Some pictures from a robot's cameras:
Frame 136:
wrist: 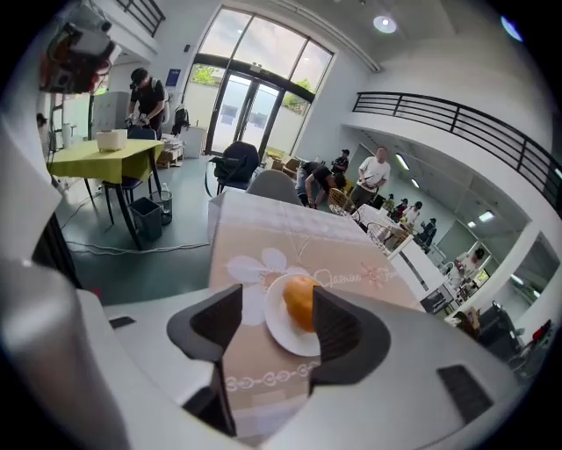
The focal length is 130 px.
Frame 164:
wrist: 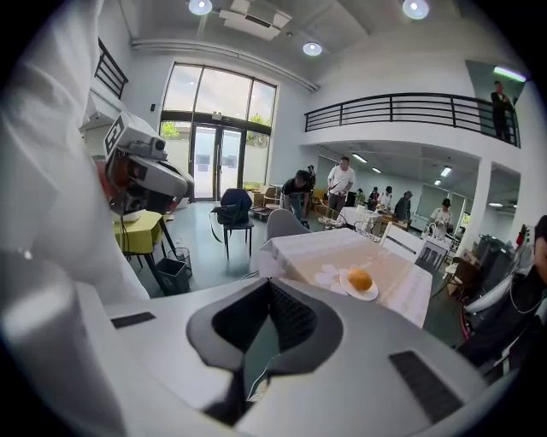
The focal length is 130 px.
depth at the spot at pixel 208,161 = 137.8 in
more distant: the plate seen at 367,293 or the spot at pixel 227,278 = the spot at pixel 227,278
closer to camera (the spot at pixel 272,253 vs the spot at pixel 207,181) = the spot at pixel 272,253
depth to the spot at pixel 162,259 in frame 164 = 36.8 in
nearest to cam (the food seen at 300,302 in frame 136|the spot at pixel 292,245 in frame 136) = the food seen at 300,302 in frame 136
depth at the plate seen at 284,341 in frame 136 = 6.2 in
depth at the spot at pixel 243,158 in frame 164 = 156.6 in
